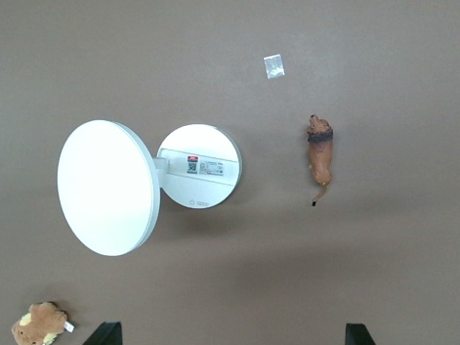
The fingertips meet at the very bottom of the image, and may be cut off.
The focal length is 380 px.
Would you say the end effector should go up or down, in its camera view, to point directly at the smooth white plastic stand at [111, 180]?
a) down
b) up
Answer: b) up
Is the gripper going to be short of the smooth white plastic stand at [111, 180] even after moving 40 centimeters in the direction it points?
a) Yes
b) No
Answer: b) No
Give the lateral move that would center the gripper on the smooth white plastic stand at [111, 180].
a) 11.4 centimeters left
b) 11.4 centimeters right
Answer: a) 11.4 centimeters left
